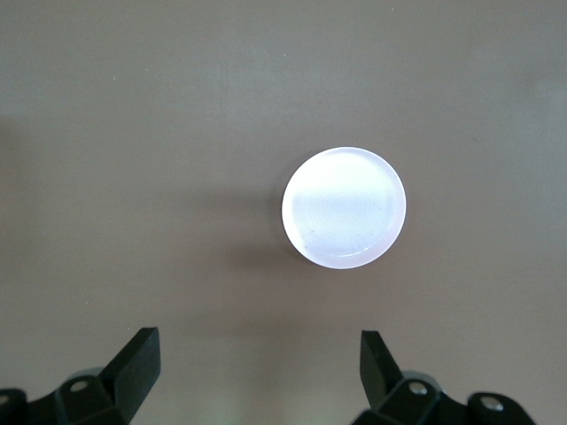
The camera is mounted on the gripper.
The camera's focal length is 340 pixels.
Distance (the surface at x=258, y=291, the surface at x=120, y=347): 24.7 cm
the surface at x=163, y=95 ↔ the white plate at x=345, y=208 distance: 30.9 cm
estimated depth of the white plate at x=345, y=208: 51.9 cm
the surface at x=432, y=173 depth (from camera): 51.6 cm
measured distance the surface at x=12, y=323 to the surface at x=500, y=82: 83.4 cm
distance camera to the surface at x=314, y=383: 58.6 cm
